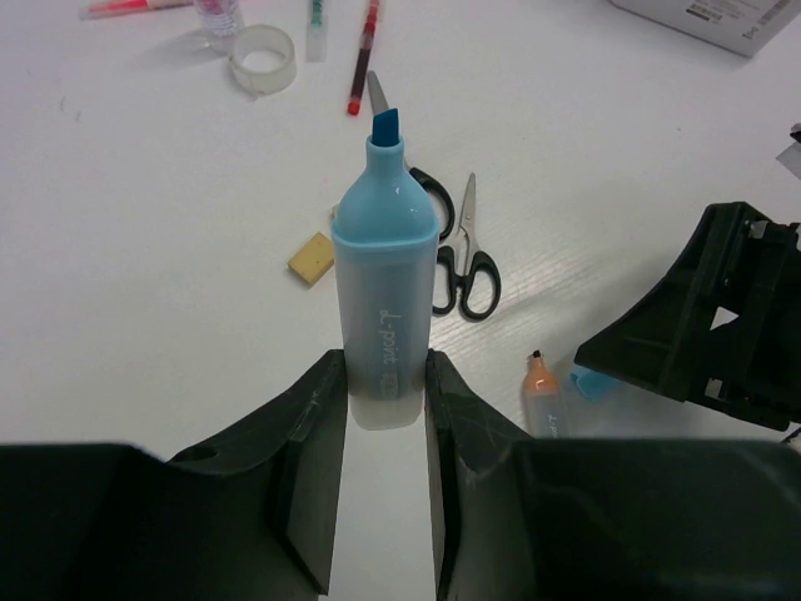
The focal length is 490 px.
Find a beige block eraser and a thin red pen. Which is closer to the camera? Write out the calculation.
Beige block eraser: pixel (313, 259), depth ≈ 33.5 cm
Thin red pen: pixel (368, 34), depth ≈ 39.5 cm
Depths: 33.5 < 39.5
Closer: beige block eraser
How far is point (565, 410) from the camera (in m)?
0.331
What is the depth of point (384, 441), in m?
0.318
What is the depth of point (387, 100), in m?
0.387
